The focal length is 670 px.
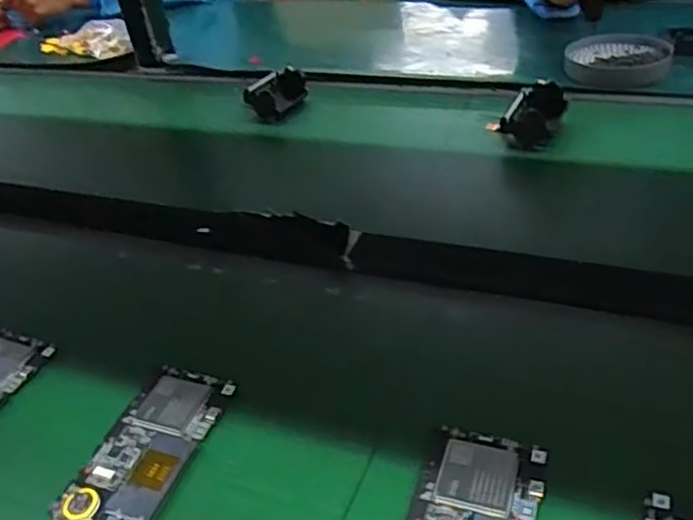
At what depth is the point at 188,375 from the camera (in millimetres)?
476

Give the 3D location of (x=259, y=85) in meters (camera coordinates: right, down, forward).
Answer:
(-0.104, -0.208, 0.804)

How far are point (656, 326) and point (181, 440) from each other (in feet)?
1.15

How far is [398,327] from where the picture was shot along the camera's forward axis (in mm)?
503

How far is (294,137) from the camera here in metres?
0.78

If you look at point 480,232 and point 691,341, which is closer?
point 691,341

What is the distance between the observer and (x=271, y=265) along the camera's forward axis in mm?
586

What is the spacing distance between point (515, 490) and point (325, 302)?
0.706 ft

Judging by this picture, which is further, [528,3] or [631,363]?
[528,3]

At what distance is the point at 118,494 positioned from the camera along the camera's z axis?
0.40 meters

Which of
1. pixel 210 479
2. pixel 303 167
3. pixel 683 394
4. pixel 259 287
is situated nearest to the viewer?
pixel 210 479

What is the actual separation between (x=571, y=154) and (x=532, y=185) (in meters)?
0.05

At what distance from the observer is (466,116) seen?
74.7 centimetres

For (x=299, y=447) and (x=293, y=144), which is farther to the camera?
(x=293, y=144)

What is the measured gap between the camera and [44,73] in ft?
3.72

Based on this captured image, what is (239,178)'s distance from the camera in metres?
0.88

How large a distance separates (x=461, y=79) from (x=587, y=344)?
1.427 ft

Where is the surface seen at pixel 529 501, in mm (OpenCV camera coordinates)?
(100, 131, 366)

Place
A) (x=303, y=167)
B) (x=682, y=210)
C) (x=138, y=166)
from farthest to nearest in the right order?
(x=138, y=166) > (x=303, y=167) > (x=682, y=210)

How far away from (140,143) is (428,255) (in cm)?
85.0

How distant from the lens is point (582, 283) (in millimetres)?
515

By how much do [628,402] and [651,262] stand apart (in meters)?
0.21

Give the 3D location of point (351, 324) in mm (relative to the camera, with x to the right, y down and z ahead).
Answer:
(4, 49, 506)
